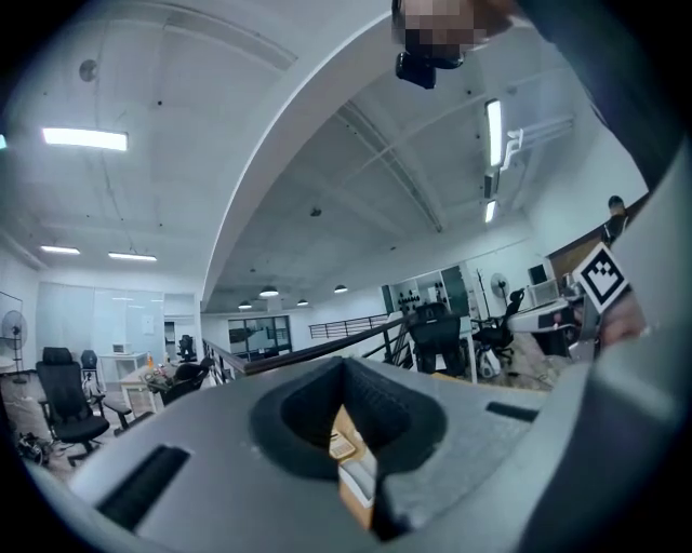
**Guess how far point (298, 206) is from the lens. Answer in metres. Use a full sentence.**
Point (298, 206) sits 3.11 metres from the camera.

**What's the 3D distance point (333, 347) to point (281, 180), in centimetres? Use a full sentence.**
The vector from point (333, 347) to point (281, 180) has a length of 267 centimetres.

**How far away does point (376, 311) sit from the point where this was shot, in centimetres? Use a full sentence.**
The depth of point (376, 311) is 592 centimetres.

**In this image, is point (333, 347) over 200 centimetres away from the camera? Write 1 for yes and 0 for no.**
0

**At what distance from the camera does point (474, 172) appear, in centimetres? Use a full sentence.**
The camera sees point (474, 172) at a depth of 265 centimetres.

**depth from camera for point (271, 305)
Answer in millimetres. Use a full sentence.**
Relative to the camera, point (271, 305) sits at a depth of 6013 millimetres.

